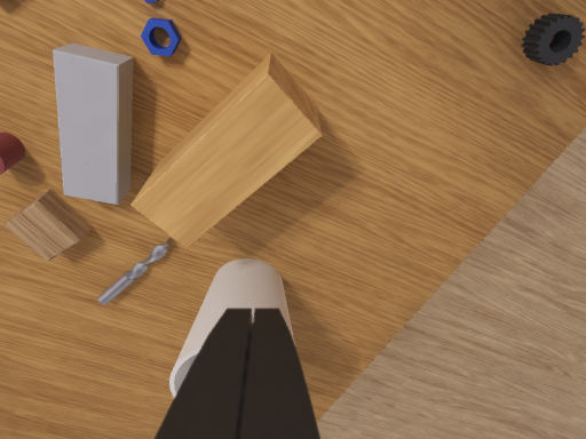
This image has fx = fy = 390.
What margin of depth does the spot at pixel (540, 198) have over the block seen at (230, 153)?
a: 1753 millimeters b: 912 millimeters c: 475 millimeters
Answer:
b
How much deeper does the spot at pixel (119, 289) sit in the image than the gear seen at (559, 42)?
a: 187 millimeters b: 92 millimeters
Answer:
b
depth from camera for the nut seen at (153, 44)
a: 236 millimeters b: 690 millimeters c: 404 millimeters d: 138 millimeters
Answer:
a
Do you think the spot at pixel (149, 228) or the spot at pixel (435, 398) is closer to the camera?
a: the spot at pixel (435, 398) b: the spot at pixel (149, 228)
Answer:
b
